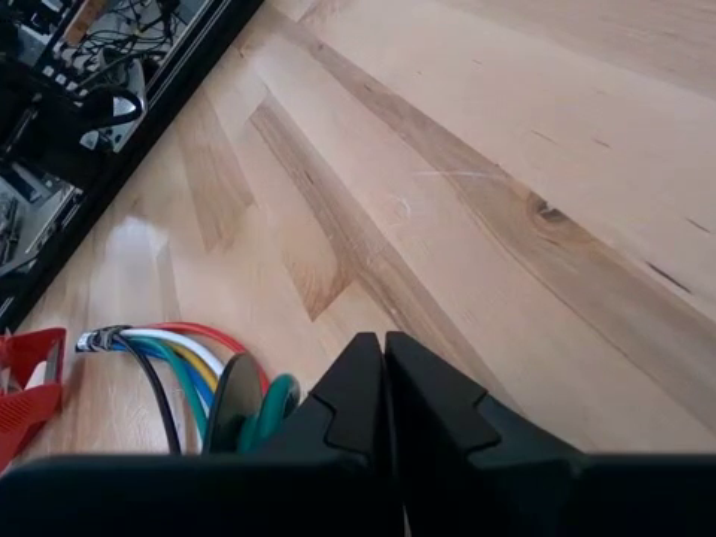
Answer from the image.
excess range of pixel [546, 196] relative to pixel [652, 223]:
0.9 in
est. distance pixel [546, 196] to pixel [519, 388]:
2.3 in
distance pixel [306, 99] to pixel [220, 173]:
3.1 in
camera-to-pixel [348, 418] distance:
2.5 in
